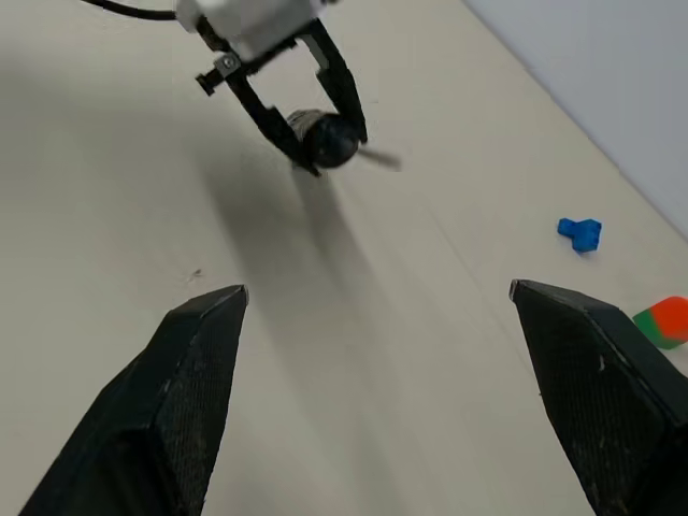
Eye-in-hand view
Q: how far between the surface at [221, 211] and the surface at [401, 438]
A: approx. 0.197 metres
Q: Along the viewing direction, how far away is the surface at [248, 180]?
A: approx. 0.332 metres
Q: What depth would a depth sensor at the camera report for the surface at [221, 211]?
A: approx. 0.306 metres
